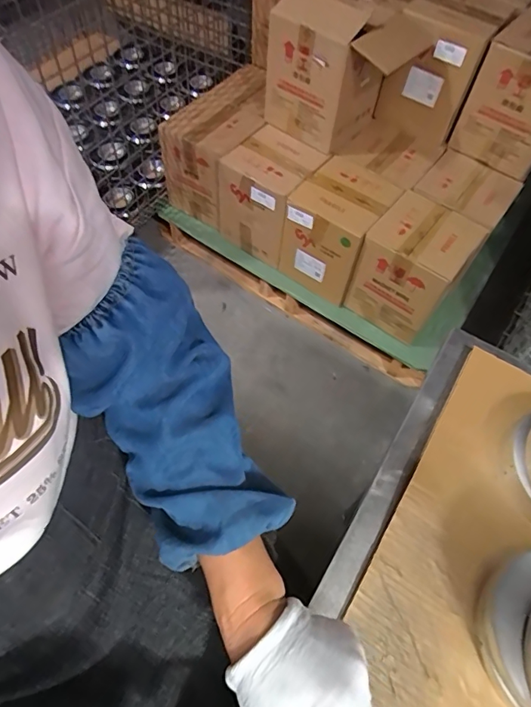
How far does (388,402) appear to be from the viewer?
1225 mm

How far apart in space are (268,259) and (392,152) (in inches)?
17.80

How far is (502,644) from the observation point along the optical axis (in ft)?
1.20

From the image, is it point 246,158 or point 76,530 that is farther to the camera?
point 246,158

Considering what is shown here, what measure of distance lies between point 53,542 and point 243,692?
170 mm

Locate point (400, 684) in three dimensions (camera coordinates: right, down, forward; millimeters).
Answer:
(108, 265, 362)

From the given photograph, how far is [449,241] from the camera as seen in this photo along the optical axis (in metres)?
1.07

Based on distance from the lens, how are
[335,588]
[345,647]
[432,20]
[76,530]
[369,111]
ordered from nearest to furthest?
[345,647], [76,530], [335,588], [432,20], [369,111]

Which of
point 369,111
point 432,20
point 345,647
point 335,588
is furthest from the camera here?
point 369,111

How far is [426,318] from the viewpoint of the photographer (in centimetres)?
112.5

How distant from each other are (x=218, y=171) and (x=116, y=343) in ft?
3.35

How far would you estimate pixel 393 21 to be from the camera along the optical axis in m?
1.11

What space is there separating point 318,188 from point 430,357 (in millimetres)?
520

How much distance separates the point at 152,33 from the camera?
167.3 cm

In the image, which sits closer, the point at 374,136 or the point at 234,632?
the point at 234,632

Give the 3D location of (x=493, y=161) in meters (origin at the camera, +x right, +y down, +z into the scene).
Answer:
(0.611, -0.516, 1.213)

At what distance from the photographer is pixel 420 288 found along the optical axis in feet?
3.51

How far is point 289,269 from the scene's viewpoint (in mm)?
1270

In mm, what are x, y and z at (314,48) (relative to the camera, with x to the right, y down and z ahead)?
(110, -684, 1012)

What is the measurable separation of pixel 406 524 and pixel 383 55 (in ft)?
3.87

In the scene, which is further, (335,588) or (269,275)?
(269,275)

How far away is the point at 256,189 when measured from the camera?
114.8 cm

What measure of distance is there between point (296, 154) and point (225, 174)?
0.20 m
